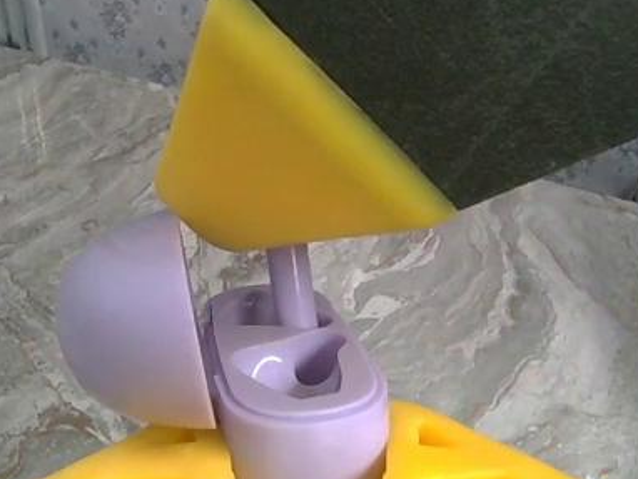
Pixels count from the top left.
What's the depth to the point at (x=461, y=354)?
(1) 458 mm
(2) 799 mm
(1)
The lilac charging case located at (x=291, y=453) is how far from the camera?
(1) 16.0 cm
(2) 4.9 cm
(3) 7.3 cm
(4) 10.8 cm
(3)
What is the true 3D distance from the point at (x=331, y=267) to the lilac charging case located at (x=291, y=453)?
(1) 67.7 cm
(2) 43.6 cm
(2)
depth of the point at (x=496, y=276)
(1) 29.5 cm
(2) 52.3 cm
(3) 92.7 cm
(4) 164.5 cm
(2)
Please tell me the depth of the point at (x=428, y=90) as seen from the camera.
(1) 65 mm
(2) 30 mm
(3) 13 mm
(1)
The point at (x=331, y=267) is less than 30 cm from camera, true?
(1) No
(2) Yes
(1)
